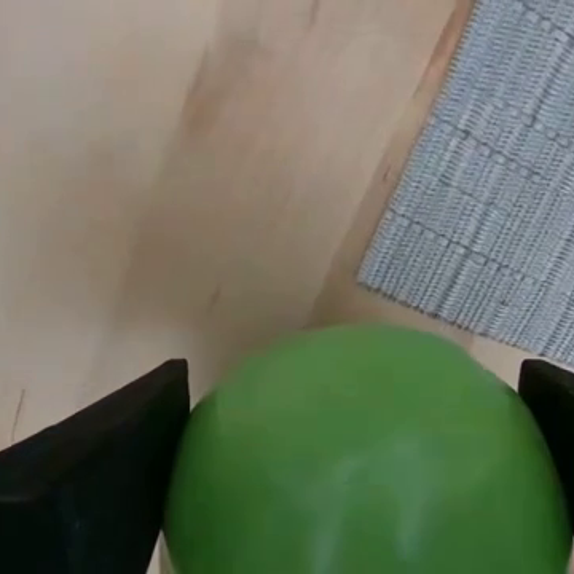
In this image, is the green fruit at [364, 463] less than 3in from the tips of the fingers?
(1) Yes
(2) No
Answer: (1) Yes
